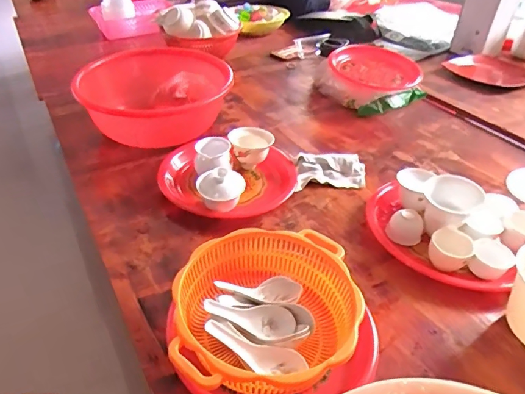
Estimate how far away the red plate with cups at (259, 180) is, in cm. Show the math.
Opposite edges: (156, 176), (297, 184)
Real span ≈ 27.3 cm
Span in the image = sqrt((297 - 156)^2 + (184 - 176)^2) = 141 px
Focal length ≈ 420 px
Depth = focal length * real span / span in the image = 420 * 27.3 / 141 = 81.3 cm
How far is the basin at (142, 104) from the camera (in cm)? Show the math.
Opposite edges: (70, 85), (232, 85)
Real span ≈ 38.6 cm
Span in the image = 232 - 70 = 162 px
Depth = focal length * real span / span in the image = 420 * 38.6 / 162 = 100.1 cm
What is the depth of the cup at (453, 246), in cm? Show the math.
Opposite edges: (450, 225), (450, 272)
Real span ≈ 7.0 cm
Span in the image = 272 - 225 = 47 px
Depth = focal length * real span / span in the image = 420 * 7.0 / 47 = 62.6 cm
